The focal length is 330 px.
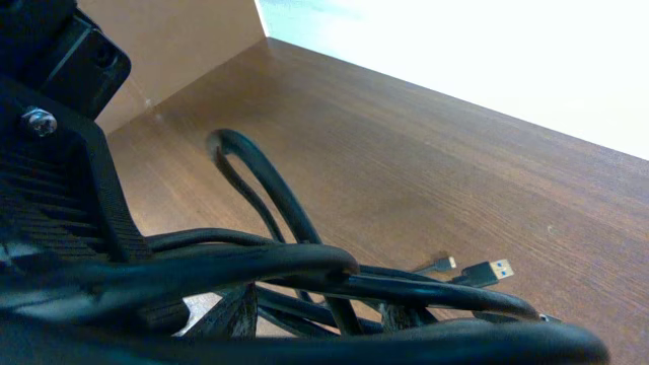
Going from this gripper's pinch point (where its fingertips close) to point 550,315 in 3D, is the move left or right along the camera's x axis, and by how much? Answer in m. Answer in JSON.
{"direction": "right", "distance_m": 0.270}

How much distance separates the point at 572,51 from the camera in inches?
18.64

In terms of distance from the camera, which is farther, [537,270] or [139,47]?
[139,47]

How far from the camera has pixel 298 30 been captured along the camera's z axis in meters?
0.914

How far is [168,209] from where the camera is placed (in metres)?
0.627

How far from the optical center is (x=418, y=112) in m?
0.667

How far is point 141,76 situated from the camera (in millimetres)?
841

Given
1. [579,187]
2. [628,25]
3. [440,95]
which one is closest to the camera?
[628,25]

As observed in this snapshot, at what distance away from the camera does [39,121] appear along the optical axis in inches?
3.26

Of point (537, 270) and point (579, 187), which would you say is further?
point (579, 187)

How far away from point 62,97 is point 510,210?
0.530 m

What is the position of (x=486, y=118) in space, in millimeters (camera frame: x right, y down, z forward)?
(310, -118, 617)

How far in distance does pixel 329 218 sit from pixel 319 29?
546 millimetres

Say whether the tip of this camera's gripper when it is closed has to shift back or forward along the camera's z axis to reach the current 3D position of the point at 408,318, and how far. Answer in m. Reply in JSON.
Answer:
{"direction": "back", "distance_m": 0.020}

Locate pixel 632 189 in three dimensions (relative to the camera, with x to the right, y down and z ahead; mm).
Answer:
(445, 12, 468)

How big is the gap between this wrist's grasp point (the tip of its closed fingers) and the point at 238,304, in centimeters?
2.7

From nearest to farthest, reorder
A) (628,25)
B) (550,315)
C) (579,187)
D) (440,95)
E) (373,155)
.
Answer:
(550,315), (628,25), (579,187), (373,155), (440,95)

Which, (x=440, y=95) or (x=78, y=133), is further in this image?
(x=440, y=95)

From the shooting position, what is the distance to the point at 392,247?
0.484m

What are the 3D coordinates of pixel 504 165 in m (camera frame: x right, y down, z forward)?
(0.300, -0.025, 0.538)

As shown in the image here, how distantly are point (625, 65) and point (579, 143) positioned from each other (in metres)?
0.136

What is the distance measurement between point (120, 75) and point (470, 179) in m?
0.525

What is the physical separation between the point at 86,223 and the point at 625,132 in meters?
0.664

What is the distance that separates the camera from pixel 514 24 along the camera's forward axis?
0.507 metres

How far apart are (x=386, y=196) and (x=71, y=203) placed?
1.629 ft

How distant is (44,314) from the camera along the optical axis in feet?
0.163

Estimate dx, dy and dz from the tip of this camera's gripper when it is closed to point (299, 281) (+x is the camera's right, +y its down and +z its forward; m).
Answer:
(-0.005, -0.009, -0.011)
